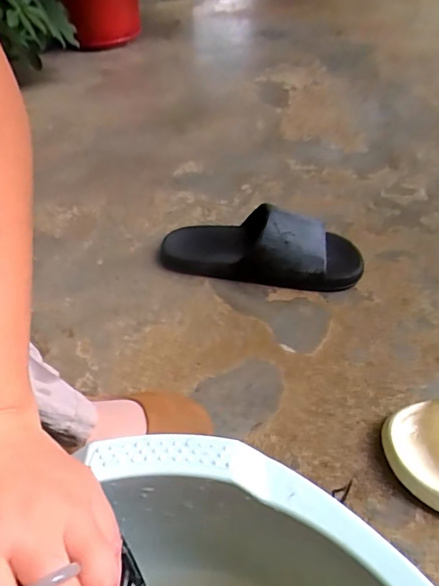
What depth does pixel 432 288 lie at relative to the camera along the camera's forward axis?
56.7 centimetres

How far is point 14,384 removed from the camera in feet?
0.846

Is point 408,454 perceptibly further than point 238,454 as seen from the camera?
Yes

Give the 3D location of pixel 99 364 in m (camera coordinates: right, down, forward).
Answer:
(-0.137, 0.082, 0.529)

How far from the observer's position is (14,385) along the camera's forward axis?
0.258m

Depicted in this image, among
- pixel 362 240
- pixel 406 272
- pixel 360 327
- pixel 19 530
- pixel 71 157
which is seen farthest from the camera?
pixel 71 157

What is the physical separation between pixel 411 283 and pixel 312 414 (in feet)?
0.749

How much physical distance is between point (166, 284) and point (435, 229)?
15.12 inches

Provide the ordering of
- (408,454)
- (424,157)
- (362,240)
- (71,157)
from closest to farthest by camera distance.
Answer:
(408,454), (362,240), (424,157), (71,157)

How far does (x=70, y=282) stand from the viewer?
2.065ft

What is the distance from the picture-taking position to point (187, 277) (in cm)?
62.7

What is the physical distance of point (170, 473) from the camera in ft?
0.886

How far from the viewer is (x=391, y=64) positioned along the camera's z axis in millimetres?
1133

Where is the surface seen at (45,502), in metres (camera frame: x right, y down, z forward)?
(-0.082, 0.099, 0.218)

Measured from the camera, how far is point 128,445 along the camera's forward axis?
28.4 centimetres

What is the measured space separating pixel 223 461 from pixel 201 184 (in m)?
0.596

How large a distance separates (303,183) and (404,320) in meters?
0.321

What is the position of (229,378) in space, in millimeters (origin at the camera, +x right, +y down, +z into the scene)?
(11, 93, 501)

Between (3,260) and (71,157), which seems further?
(71,157)

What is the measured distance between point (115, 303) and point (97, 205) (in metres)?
0.243

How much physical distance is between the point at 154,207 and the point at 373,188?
35.6 cm

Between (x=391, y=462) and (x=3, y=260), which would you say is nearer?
(x=3, y=260)

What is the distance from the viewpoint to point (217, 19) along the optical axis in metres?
1.629
